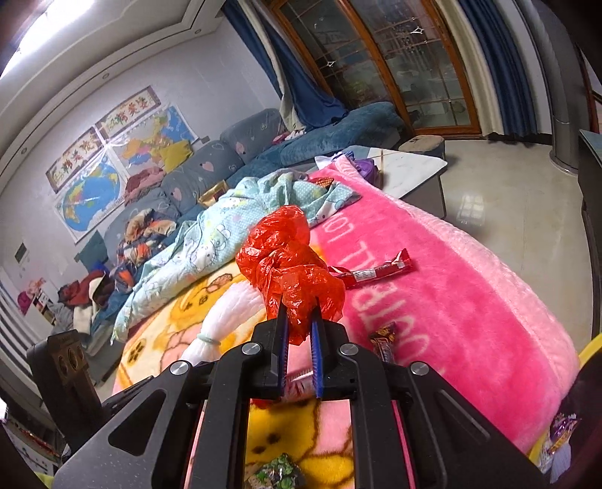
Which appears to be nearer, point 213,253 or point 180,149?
point 213,253

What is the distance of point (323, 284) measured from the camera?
4.58 inches

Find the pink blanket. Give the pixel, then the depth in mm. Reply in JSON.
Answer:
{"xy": [432, 301], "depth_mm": 222}

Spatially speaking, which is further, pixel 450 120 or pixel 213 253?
pixel 450 120

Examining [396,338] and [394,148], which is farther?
[394,148]

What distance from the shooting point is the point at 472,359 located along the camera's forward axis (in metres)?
0.149

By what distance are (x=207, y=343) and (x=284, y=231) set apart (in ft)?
0.378

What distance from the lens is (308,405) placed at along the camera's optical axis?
199 millimetres

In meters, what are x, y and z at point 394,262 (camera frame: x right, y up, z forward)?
(0.121, -0.020, 0.277)

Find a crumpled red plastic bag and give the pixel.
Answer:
(289, 259)

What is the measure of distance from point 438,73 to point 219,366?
8.142ft

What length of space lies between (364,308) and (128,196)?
111.84 inches

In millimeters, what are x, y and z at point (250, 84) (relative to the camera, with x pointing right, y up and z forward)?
(-723, 2418, 2755)

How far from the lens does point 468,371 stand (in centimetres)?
14.3

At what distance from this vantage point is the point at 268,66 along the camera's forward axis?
2.061m

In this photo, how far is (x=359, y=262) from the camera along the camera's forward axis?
12.92 inches

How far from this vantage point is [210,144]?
8.192 ft

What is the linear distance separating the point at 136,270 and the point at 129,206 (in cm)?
94.7

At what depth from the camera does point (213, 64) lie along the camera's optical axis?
2405 mm
